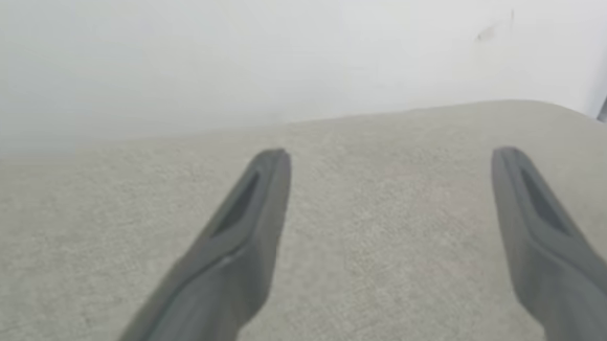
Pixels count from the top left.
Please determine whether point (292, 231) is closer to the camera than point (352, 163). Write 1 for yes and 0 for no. 1
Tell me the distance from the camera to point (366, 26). Point (366, 26) has a depth from the camera of 64 centimeters.
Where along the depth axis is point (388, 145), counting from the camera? Point (388, 145) is at a depth of 40 centimeters.
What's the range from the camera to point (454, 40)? Seen from the camera, point (454, 40) lies at a depth of 73 centimeters.
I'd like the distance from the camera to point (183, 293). The camera's distance to point (183, 293) comes out to 8 centimeters.
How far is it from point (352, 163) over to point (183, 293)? Taking depth into account, point (352, 163) and point (183, 293) are 29 centimeters apart.
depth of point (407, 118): Point (407, 118) is at a depth of 46 centimeters.
